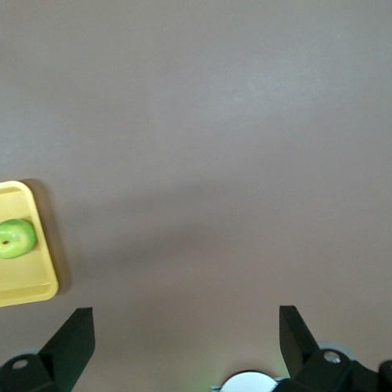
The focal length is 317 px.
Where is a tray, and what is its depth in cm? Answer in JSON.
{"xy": [2, 296], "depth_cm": 69.3}
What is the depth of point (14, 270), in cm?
69.5
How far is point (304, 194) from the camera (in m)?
0.638
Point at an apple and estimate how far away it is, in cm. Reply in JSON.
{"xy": [12, 238], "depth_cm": 61.1}
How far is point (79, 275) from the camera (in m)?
0.695
